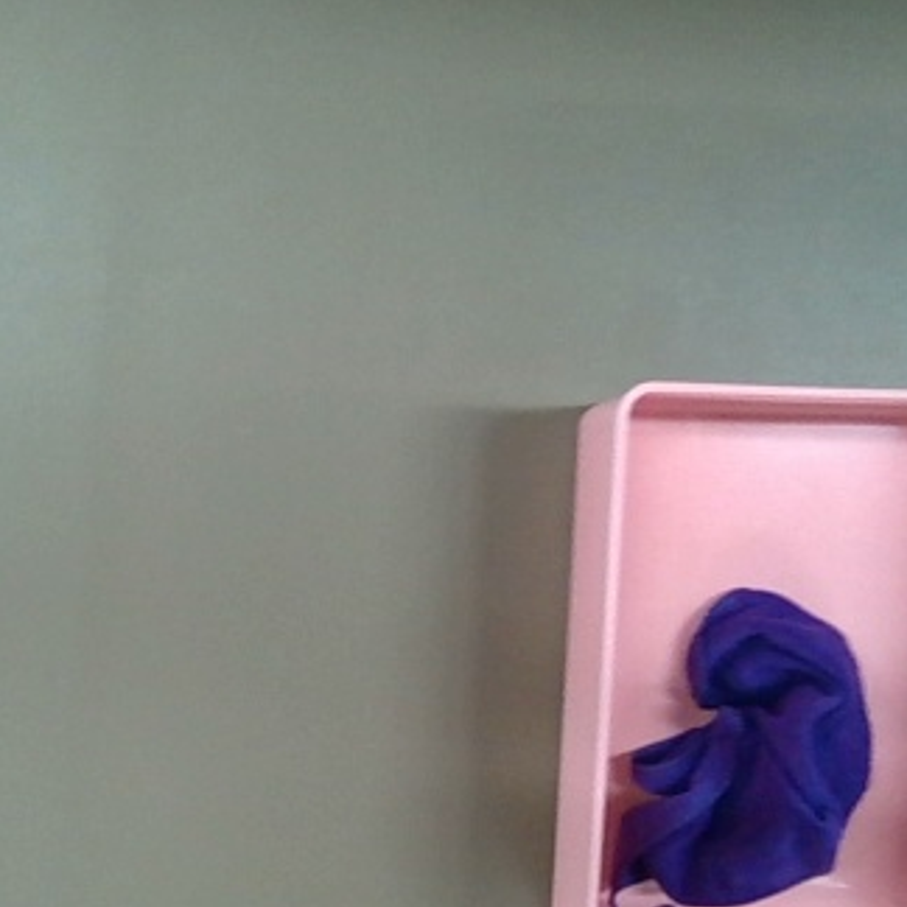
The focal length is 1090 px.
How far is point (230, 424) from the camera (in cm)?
56.2
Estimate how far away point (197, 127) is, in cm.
54.0
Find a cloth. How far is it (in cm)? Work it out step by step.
Pixel: (760, 788)
Edge pixels: (691, 906), (814, 621)
Size in pixels = sqrt((814 - 691)^2 + (906 - 621)^2) = 310 px
Physical size: about 16.2 cm
Distance = focal length * physical size / size in pixels = 1090 * 16.2 / 310 = 57.0 cm
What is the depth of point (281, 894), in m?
0.600
